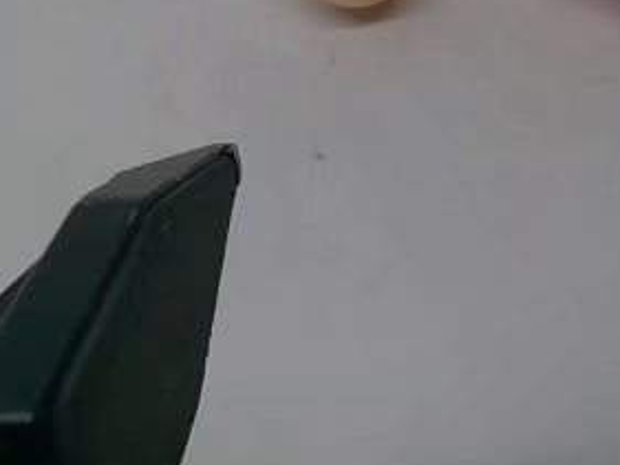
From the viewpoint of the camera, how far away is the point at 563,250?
0.683ft

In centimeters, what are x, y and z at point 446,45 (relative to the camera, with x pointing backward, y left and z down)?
(-24.6, -3.9, -5.4)

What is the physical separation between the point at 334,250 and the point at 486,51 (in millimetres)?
75

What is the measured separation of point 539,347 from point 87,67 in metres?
0.152

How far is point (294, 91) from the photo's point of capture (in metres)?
0.245

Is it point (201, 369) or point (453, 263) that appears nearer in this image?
point (201, 369)

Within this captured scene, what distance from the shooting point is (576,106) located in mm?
228

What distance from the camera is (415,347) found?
20.3cm

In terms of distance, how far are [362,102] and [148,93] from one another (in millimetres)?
61

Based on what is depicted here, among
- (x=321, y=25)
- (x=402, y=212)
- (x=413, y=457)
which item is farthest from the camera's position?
(x=321, y=25)

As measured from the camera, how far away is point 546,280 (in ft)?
0.672

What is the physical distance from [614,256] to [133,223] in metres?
0.156

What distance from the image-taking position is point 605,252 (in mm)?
205

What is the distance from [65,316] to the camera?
68mm

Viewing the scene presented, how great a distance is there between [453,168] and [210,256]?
0.141m

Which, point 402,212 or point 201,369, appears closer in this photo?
point 201,369

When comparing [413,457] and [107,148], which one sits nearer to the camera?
[413,457]

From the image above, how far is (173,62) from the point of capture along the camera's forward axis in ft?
0.843

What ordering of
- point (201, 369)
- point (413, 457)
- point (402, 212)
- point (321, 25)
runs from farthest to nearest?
point (321, 25) → point (402, 212) → point (413, 457) → point (201, 369)

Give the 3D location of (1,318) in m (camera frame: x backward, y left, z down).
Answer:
(-0.070, 0.023, 0.006)

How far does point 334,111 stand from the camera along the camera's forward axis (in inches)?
9.44

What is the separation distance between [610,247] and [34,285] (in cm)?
16.4

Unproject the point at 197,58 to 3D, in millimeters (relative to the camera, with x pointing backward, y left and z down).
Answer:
(-256, 32, -51)
